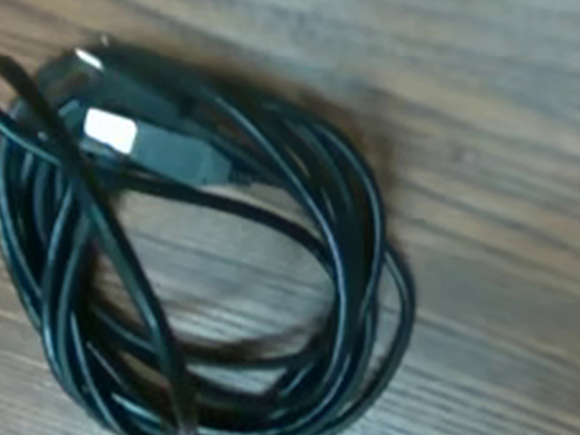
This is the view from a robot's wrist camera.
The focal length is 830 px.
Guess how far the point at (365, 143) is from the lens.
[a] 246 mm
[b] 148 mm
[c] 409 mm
a
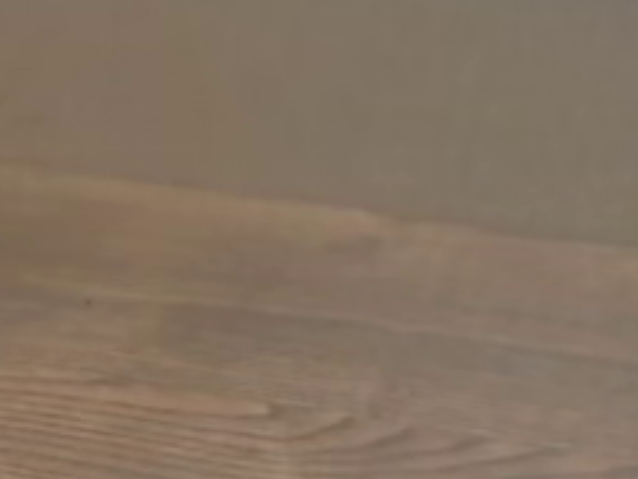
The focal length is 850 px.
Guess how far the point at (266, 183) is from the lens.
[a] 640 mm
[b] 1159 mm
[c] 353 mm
a
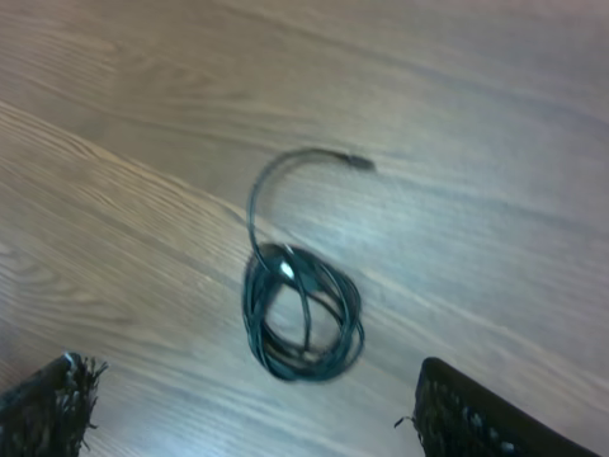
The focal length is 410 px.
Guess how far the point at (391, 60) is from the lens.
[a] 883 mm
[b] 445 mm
b
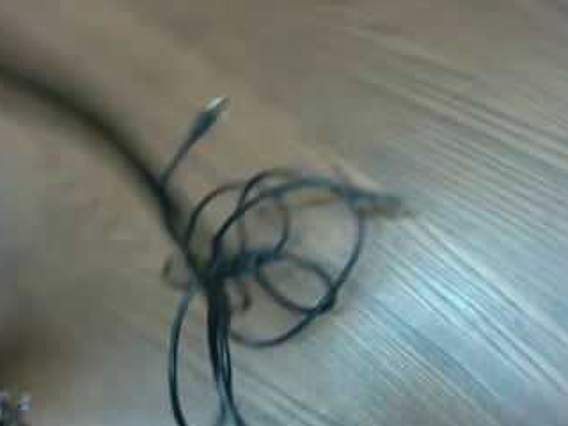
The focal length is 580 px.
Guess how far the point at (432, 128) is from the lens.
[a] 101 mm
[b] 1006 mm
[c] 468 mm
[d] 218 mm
c
